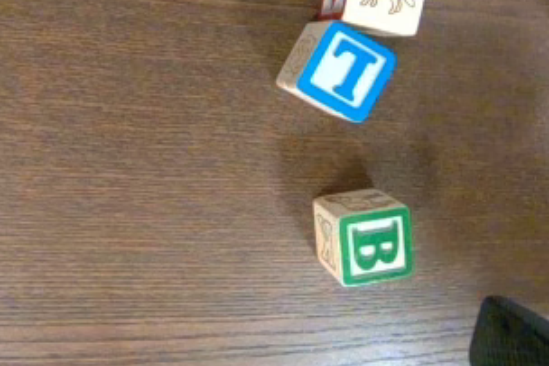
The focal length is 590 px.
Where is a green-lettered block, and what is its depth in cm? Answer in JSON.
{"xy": [362, 217], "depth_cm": 23.2}
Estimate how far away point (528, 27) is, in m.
0.262
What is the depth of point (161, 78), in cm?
24.7
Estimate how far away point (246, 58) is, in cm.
24.9
